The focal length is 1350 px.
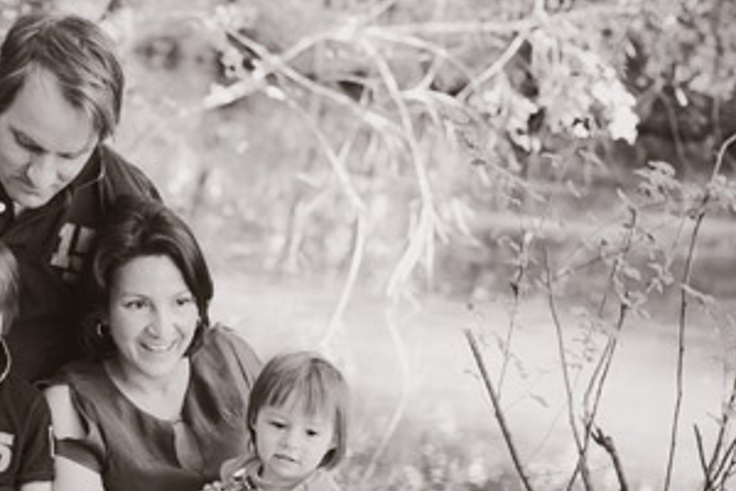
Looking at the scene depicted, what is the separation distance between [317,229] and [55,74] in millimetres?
6079

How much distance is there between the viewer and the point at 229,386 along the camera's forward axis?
272 cm

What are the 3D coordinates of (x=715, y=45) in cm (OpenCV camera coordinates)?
(160, -93, 672)

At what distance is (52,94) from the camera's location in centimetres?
233

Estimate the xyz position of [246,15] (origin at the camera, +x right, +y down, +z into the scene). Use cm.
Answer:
(-67, -126, 746)

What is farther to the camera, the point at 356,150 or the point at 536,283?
the point at 356,150

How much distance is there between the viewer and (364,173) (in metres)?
7.73

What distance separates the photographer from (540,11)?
5.52 metres

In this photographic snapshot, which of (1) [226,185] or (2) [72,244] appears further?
(1) [226,185]

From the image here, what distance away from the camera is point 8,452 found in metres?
2.42

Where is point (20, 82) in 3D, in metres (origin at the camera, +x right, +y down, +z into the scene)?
(-0.62, -0.29, 2.36)

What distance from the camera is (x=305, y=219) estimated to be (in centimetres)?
753

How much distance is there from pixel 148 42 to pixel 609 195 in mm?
4685

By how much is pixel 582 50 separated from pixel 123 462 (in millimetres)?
3426

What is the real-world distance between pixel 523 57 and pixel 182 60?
4701mm

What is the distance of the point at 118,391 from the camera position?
101 inches

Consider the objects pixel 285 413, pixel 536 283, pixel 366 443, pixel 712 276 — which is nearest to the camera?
pixel 285 413

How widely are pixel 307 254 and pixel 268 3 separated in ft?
5.06

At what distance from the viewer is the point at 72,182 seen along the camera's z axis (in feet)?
8.54

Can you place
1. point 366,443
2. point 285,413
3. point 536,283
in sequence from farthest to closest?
point 366,443
point 536,283
point 285,413

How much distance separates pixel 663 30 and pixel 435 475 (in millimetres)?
2785

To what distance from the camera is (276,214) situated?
364 inches

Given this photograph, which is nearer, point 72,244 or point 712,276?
point 72,244
